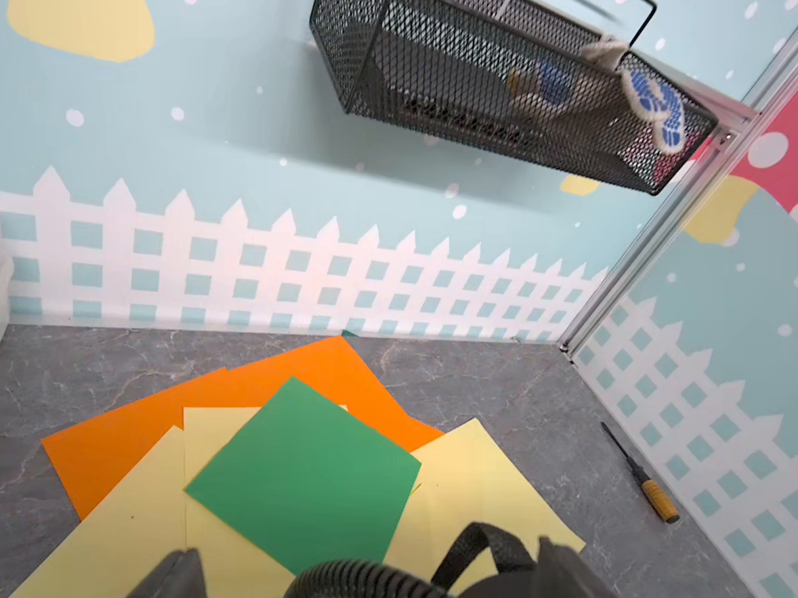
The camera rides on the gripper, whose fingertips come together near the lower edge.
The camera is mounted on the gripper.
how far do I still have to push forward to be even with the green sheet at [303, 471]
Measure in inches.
12.0

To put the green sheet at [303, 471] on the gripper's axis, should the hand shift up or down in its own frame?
down

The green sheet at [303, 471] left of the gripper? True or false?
True.

